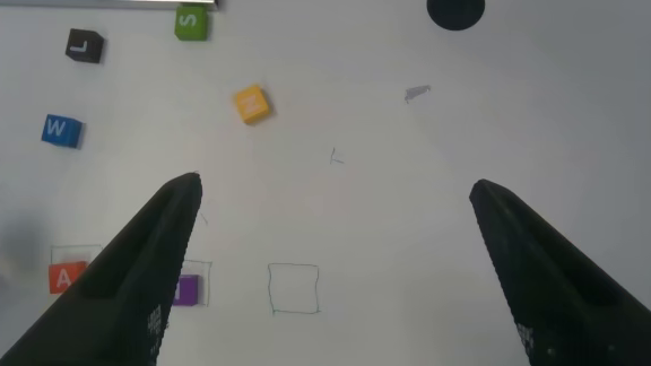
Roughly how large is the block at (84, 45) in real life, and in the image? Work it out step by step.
Real size ≈ 3.3 cm
Edges: (82, 61), (87, 30)
Size in the image = √((87 - 82)² + (61 - 30)²) = 31 px
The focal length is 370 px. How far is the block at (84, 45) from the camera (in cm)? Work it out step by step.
Depth = focal length · real size / size in the image = 370 · 3.3 / 31 = 39.4 cm
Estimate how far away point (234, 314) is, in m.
0.37
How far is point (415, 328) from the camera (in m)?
0.35
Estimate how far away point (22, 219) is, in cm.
39.0
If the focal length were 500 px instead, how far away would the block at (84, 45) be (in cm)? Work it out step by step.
Depth = focal length · real size / size in the image = 500 · 3.3 / 31 = 53.2 cm
